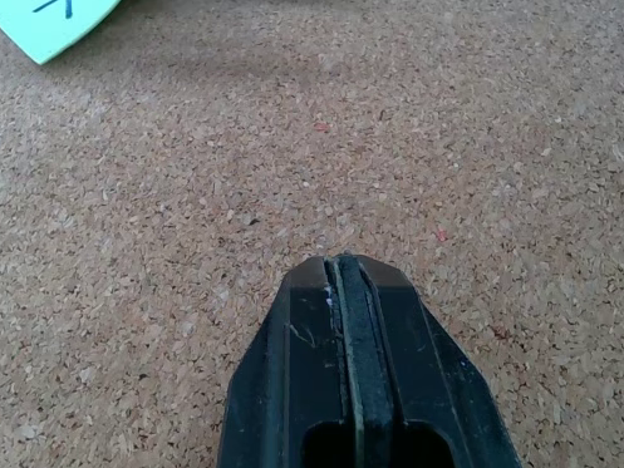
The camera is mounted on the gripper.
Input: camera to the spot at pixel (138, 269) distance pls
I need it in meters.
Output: 0.115 m
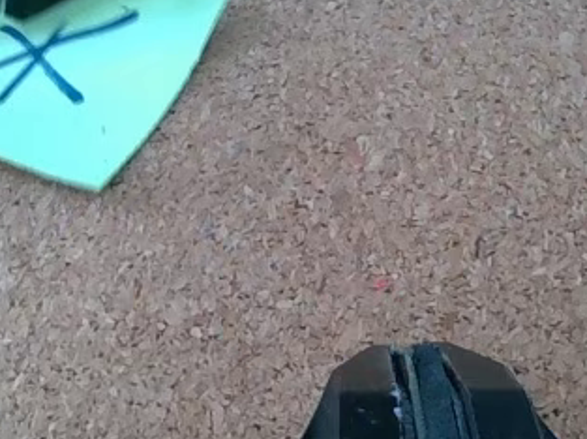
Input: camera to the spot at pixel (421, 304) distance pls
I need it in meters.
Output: 0.116 m
